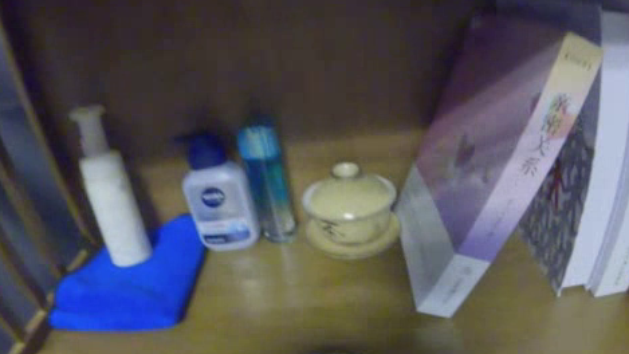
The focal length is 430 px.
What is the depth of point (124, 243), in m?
0.423
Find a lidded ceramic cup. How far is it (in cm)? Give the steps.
Position in the image: (352, 203)
Endpoints: (304, 214), (392, 207)
Apparent span = √((392 - 304)² + (214 - 207)²) = 88 px
Actual span ≈ 7.7 cm
Depth = focal length × actual span / apparent span = 430 × 7.7 / 88 = 37.6 cm
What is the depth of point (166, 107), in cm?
39.9
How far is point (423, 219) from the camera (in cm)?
34.8
